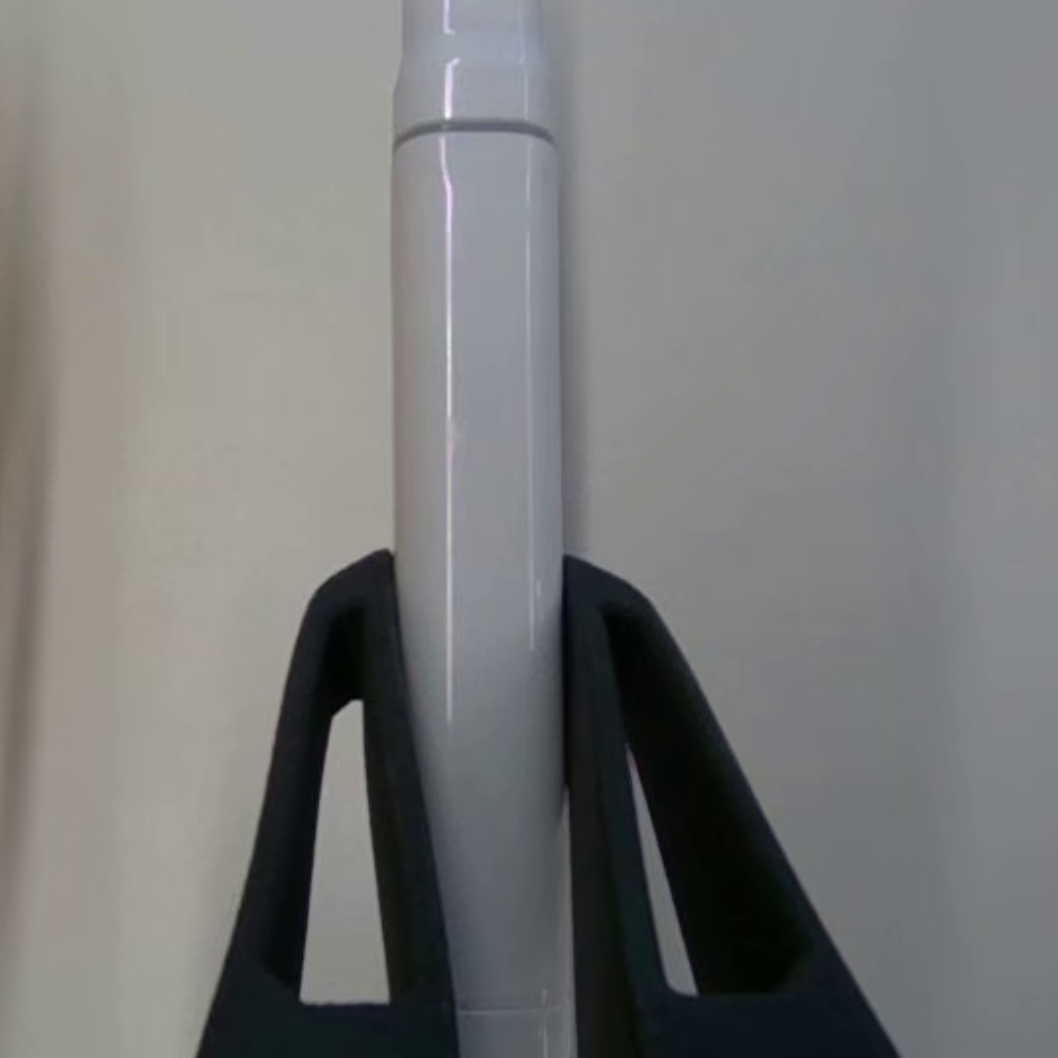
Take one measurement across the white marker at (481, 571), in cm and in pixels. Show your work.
Real size ~ 1.6 cm
Edges: (397, 574), (563, 570)
Size in the image = sqrt((563 - 397)**2 + (574 - 570)**2) = 166 px
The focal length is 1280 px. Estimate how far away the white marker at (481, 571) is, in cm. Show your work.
Distance = focal length * real size / size in the image = 1280 * 1.6 / 166 = 12.3 cm
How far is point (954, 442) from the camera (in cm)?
15.6
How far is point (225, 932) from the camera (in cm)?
16.0
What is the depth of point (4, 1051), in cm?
16.1
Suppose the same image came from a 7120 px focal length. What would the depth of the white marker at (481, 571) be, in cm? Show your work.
Distance = focal length * real size / size in the image = 7120 * 1.6 / 166 = 68.6 cm
